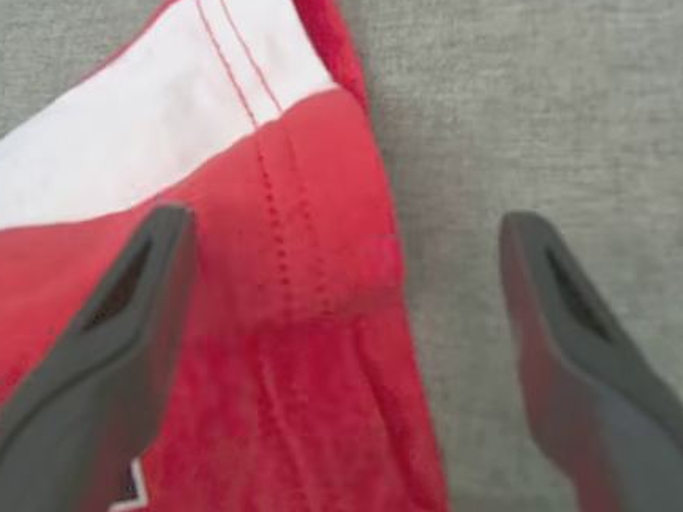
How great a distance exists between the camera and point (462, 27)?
14.8cm

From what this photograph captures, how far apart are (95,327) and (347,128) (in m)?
0.053

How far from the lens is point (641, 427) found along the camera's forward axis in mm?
76

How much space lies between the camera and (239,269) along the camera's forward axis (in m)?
0.119

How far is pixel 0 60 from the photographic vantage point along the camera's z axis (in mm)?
190

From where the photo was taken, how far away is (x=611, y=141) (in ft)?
0.441

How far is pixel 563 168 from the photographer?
5.38 inches

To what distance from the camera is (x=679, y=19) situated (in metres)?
0.134

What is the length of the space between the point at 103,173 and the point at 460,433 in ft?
0.261

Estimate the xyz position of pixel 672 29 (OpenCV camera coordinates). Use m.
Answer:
(0.059, -0.041, 0.134)

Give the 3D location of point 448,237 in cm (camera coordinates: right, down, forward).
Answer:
(1.9, -0.4, 14.1)

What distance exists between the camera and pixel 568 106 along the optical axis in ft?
0.452
